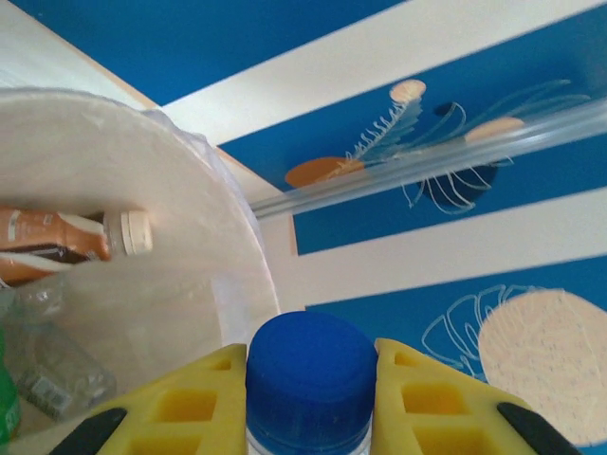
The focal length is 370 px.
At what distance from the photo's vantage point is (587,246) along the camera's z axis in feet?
2.054

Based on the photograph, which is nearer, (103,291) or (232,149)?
(103,291)

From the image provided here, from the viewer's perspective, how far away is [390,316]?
72.7 cm

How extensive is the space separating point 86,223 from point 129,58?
23.8 cm

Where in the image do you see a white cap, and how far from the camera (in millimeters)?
[139,232], 276 millimeters

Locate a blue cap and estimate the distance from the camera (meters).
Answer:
(310, 364), 0.075 meters

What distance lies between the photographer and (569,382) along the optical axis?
597mm

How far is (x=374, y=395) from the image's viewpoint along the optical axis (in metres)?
0.073

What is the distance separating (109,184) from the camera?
0.831 ft

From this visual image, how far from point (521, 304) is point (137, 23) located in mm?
700

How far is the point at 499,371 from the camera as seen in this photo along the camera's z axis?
637mm

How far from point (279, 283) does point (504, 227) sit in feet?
1.529

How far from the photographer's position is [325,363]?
75mm

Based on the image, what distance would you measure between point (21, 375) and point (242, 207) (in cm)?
21.9

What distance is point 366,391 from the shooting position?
7.2 cm

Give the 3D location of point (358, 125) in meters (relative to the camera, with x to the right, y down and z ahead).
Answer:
(0.088, -0.165, 0.608)

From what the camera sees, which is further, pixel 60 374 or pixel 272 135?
pixel 272 135

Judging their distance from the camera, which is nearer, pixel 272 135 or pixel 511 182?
pixel 272 135

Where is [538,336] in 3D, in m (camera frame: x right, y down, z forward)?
(0.397, 0.187, 0.626)
